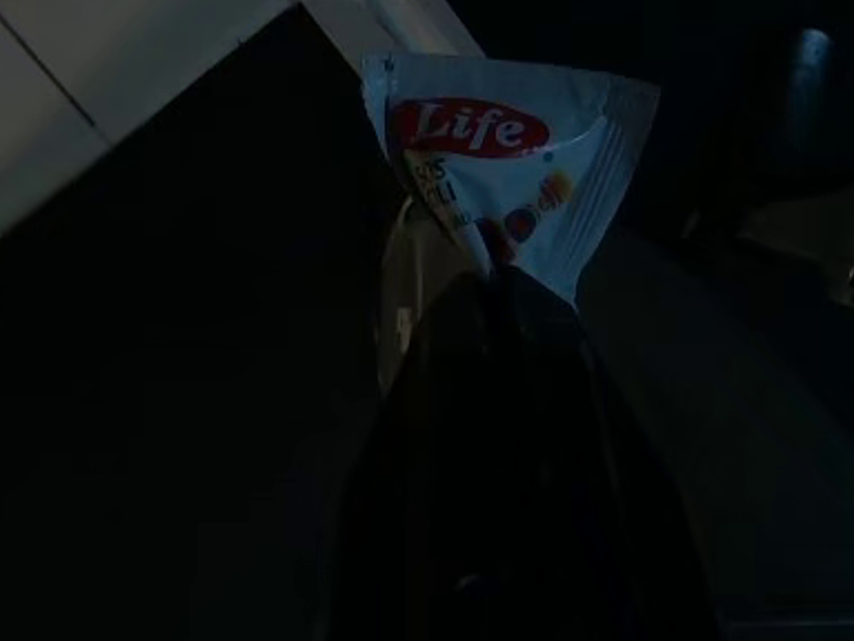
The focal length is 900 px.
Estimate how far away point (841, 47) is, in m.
0.546
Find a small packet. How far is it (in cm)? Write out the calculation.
Location: (501, 170)
Edge pixels: (366, 104), (623, 198)
Apparent size = √((623 − 366)² + (198 − 104)²) = 274 px
True size ≈ 3.9 cm
Depth = focal length × true size / apparent size = 900 × 3.9 / 274 = 12.8 cm
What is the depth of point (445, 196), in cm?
11.5
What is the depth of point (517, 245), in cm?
11.5
